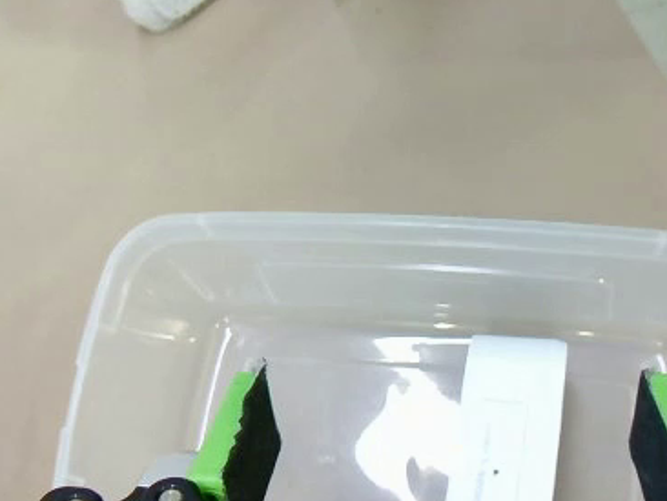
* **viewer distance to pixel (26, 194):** 0.520 m
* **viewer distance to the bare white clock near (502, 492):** 0.275 m
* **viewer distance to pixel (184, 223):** 0.340 m
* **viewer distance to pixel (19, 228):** 0.507 m
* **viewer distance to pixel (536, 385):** 0.291 m
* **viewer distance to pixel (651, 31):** 1.456 m
